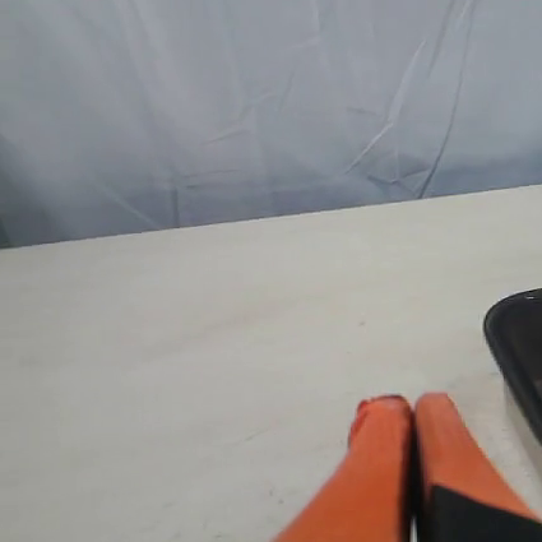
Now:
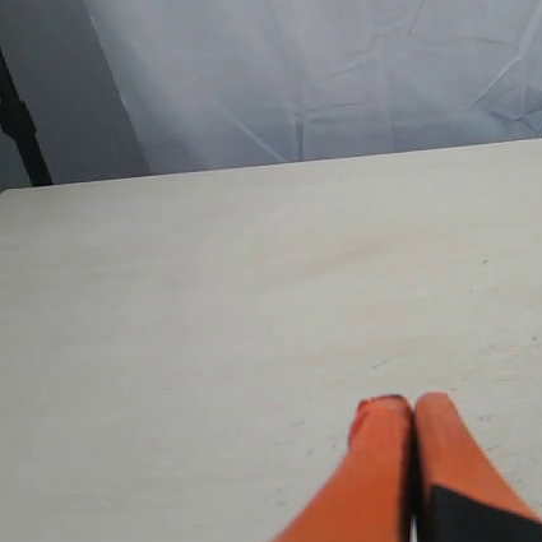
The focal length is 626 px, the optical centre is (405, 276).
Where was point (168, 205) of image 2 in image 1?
[28, 282]
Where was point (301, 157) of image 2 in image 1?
[177, 223]
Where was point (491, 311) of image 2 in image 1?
[368, 374]
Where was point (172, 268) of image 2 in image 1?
[30, 350]
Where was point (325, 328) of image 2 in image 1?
[198, 404]
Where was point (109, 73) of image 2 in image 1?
out of view
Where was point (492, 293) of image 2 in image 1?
[369, 356]
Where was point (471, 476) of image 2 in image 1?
on the gripper
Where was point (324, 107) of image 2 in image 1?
[200, 174]
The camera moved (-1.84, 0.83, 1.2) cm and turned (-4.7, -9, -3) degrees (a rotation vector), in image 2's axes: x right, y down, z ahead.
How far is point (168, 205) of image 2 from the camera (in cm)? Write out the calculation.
In image 1: (28, 282)
Lens distortion: too large to triangulate
Estimated depth ~ 63.1 cm
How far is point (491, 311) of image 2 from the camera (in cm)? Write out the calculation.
In image 1: (368, 374)
Lens distortion: small
With the camera's turn undone = (368, 374) rotated by (4.7, 9, 3) degrees = (463, 323)
Shift in x = 463 - 491 = -28 px
Pixels from centre = 463 - 405 = 58 px
Depth = (focal length * move right - pixels from centre * move ahead) / shift = (626 * (-1.84) - 58 * 1.2) / (-28) = (-1151.84 - 69.6) / (-28) = -1221.44 / (-28) = 43.6 cm
